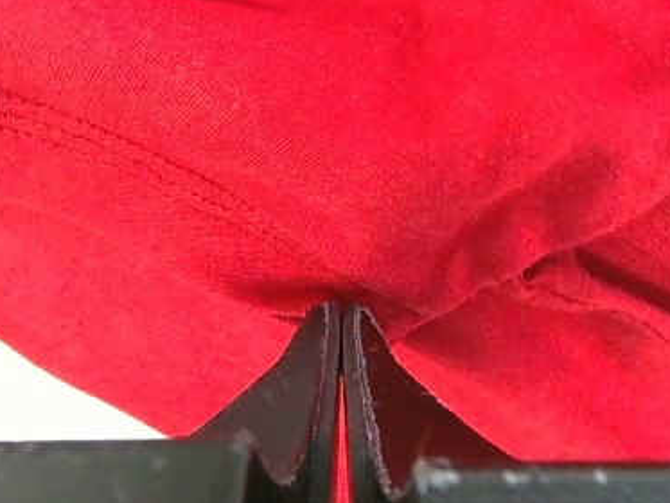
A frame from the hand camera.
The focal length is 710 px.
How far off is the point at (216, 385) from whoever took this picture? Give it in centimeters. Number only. 18.5
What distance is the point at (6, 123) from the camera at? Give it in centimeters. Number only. 14.3
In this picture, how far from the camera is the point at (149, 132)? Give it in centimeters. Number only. 13.8
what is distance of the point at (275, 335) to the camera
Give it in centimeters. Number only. 17.3
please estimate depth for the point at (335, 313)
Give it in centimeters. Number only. 13.9
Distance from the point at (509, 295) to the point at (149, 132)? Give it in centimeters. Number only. 8.1
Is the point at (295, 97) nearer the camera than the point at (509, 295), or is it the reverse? point at (295, 97)
